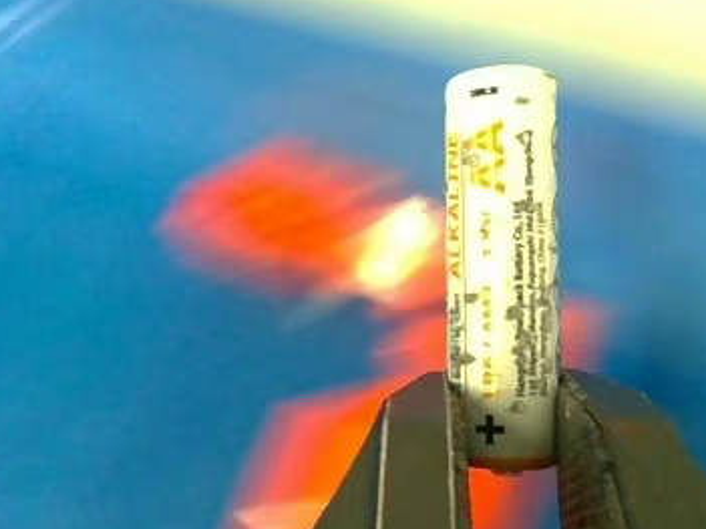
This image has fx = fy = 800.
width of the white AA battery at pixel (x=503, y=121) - 1.3 centimetres.
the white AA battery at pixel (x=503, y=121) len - 4.9 centimetres.
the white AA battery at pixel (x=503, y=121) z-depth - 9.7 centimetres.
